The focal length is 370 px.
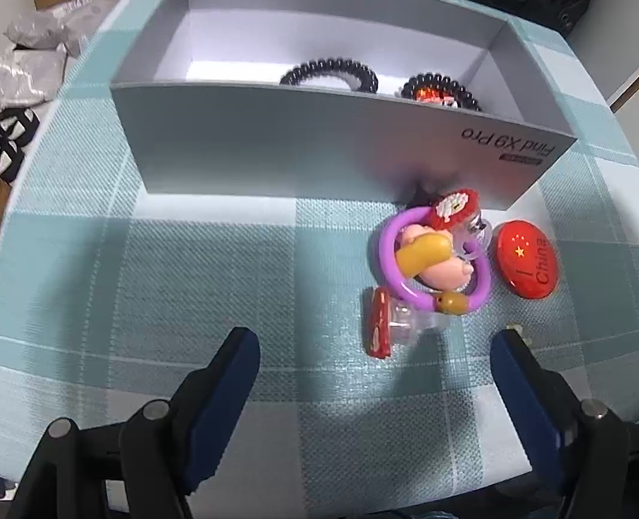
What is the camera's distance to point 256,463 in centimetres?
11.6

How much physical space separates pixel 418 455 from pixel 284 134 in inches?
5.04

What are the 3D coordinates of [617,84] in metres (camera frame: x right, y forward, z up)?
(0.394, 0.332, 0.238)

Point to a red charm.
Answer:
(379,327)

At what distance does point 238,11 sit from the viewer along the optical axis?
160mm

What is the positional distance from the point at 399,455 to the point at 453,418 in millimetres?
27

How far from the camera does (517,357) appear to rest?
8.7cm

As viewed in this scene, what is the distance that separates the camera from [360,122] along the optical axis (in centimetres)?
11.8

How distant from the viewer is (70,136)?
0.156 metres

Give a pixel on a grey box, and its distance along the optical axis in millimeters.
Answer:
[313, 140], 126 millimeters

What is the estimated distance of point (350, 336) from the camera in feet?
0.460

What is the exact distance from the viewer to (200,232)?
0.488 ft

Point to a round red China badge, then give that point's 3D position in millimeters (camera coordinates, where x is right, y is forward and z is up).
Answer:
(525, 259), at (99, 157, -1)

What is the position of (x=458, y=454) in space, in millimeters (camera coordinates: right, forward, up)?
(52, 124, -79)

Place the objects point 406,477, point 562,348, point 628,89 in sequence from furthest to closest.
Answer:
point 628,89
point 562,348
point 406,477

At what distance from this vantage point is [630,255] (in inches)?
7.04

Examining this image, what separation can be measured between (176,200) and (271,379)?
0.281 feet

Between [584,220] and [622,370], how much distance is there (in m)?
0.096

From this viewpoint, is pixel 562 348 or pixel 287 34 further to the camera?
pixel 287 34

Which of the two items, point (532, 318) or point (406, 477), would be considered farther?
point (532, 318)
